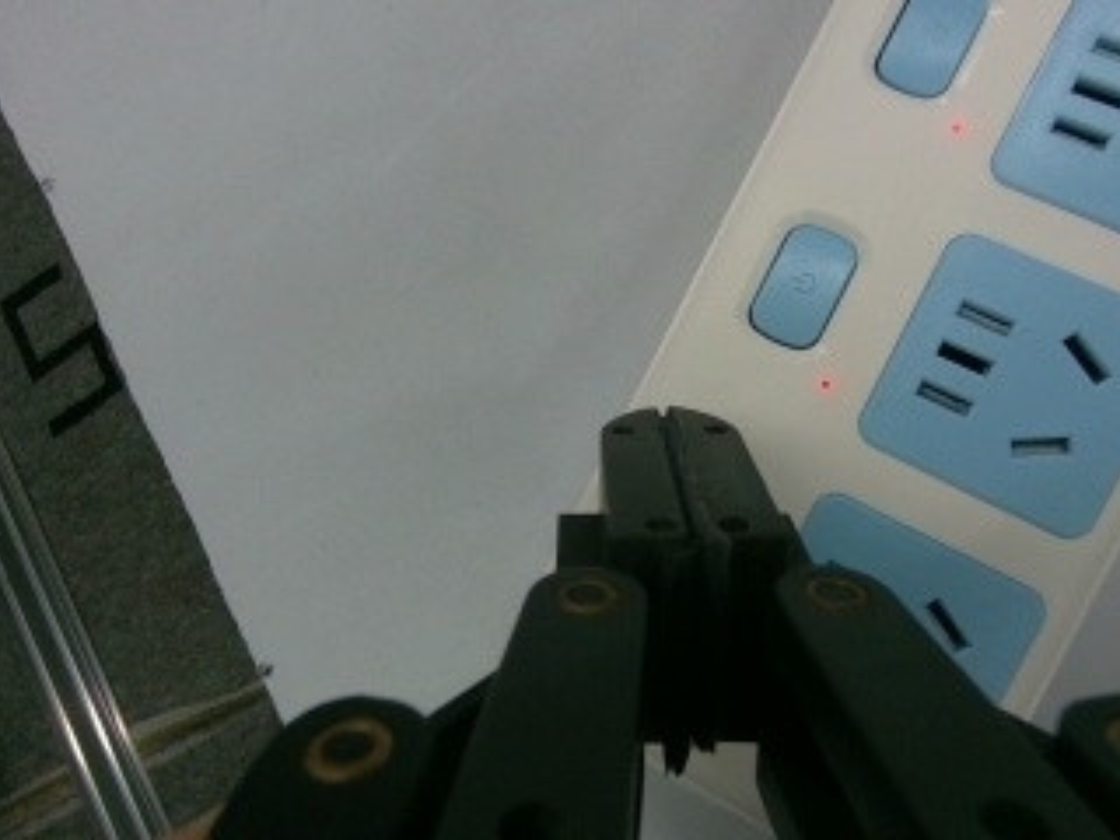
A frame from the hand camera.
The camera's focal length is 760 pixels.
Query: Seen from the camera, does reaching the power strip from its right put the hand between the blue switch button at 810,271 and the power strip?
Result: no
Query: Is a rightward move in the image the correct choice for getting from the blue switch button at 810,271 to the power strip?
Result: yes
